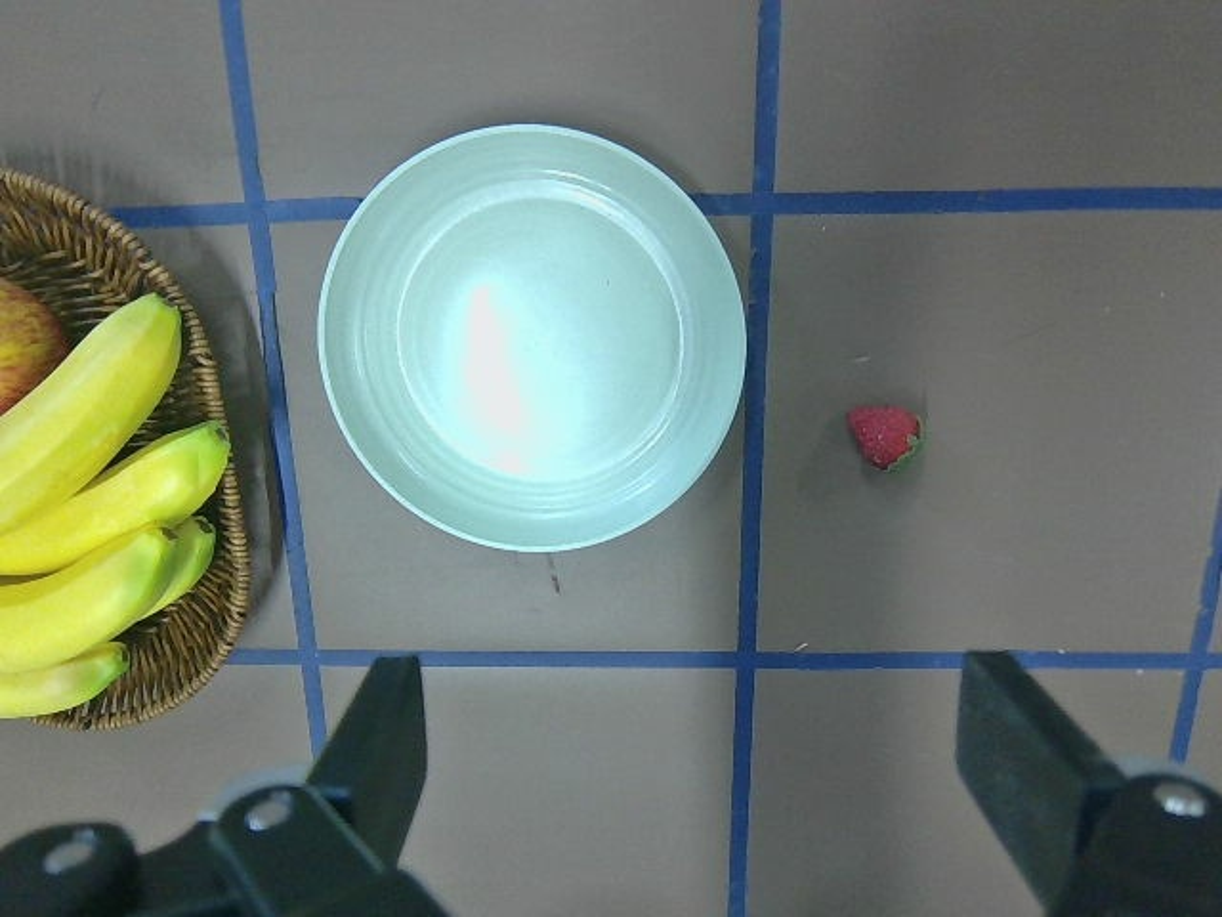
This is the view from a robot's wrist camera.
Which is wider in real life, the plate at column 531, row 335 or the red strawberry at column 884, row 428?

the plate

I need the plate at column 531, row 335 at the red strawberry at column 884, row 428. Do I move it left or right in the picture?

right

